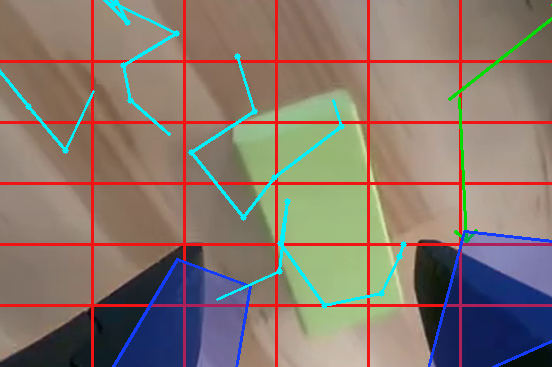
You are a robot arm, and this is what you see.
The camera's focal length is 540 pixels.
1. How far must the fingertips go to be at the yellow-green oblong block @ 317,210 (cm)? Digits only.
2.9
